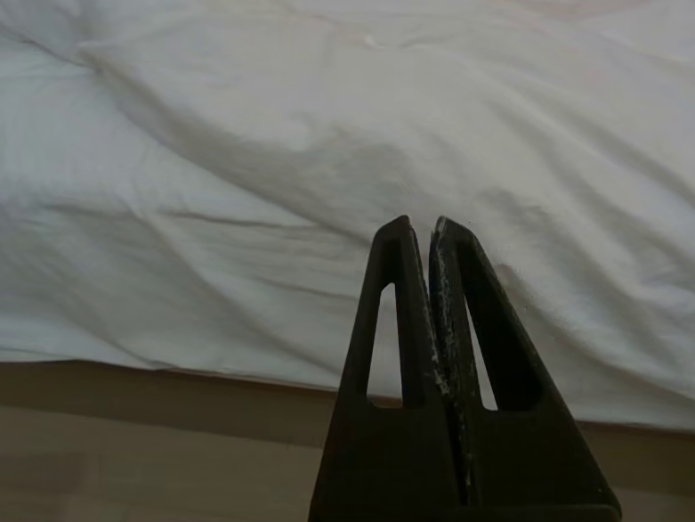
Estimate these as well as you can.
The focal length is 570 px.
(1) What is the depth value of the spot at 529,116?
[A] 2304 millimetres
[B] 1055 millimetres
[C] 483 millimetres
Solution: [C] 483 millimetres
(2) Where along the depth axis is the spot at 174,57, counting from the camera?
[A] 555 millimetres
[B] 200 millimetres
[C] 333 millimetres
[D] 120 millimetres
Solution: [A] 555 millimetres
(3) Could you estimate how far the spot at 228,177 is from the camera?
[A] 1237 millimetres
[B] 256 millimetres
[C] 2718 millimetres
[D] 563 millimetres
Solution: [D] 563 millimetres
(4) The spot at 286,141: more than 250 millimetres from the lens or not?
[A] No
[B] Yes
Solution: [B] Yes
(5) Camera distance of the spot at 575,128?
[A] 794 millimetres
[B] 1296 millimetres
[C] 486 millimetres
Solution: [C] 486 millimetres
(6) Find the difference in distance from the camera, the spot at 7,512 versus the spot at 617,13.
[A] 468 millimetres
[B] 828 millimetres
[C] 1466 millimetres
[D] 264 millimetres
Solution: [D] 264 millimetres
